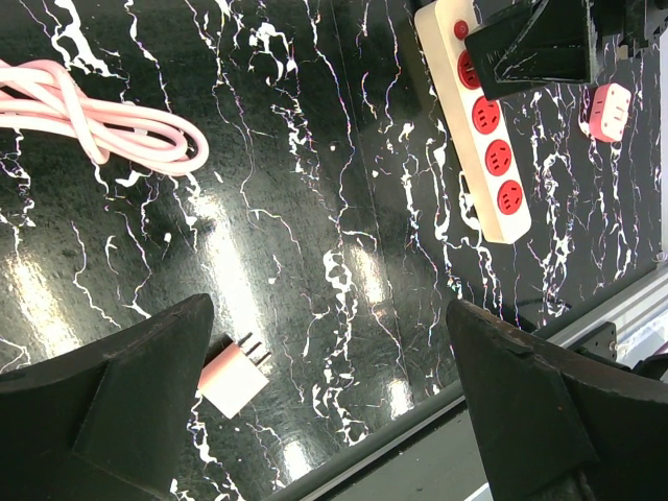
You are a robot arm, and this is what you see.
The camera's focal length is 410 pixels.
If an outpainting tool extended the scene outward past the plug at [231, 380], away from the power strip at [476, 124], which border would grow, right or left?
Left

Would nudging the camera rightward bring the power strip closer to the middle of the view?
Yes

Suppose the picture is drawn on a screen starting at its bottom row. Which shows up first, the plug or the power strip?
The plug

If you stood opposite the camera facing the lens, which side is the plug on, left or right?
Right

